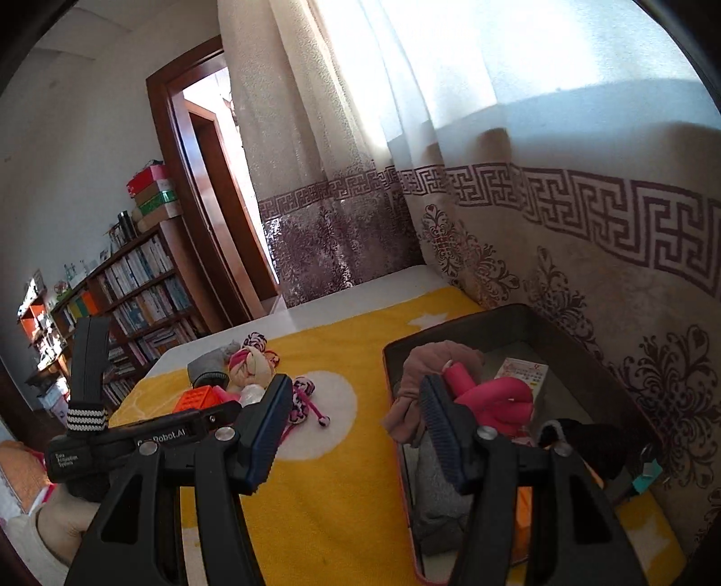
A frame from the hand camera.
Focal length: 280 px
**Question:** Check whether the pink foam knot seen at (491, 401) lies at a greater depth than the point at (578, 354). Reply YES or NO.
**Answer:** NO

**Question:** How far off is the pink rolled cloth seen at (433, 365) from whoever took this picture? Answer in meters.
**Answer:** 0.19 m

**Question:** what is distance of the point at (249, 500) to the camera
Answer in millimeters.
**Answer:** 214 mm

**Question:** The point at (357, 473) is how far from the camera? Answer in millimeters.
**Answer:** 223 mm

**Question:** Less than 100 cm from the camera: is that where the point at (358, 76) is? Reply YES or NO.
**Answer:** YES

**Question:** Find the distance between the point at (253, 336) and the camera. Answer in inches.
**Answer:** 18 in

